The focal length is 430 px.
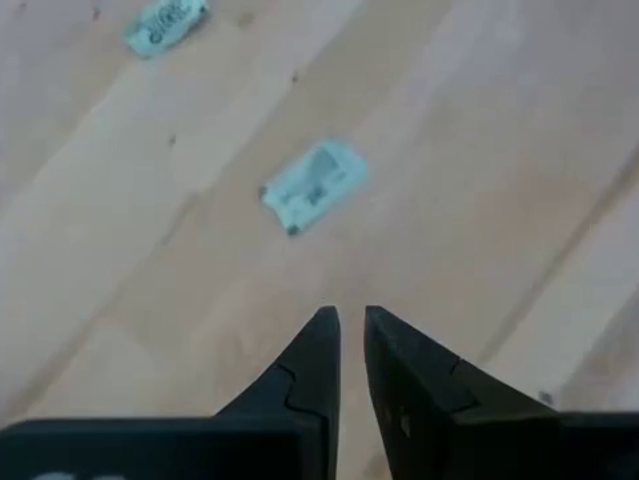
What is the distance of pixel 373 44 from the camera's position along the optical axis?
26.3 cm

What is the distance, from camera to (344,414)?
0.243 meters

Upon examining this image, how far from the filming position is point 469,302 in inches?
9.73

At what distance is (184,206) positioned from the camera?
0.843 feet

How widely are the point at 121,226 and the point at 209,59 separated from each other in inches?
4.55

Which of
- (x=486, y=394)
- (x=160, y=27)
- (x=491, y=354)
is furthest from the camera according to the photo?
(x=160, y=27)

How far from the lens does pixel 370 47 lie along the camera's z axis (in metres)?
0.263

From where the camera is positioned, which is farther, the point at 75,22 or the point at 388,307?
the point at 75,22

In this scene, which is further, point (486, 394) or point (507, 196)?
point (507, 196)

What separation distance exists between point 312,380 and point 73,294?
0.781ft

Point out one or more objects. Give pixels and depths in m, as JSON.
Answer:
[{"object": "sachet", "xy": [314, 184], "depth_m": 0.254}]

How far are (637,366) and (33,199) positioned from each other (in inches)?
14.41

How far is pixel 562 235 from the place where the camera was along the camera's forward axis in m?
0.249

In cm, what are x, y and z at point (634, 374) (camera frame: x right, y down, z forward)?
(17.4, 7.4, 24.1)

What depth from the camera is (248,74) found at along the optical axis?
0.864ft

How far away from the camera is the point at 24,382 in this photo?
0.821 ft

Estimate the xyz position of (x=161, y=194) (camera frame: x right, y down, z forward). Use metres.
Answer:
(-0.096, -0.028, 0.258)

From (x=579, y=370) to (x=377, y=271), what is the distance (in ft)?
0.409
